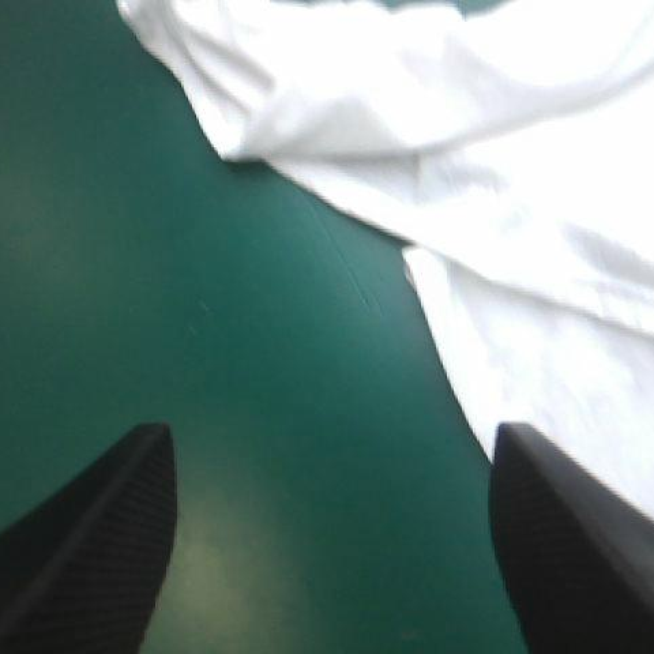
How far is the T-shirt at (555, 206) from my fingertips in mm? About 232 millimeters.
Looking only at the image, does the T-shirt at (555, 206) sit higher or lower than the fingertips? Higher.
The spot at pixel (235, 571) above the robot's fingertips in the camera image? No.
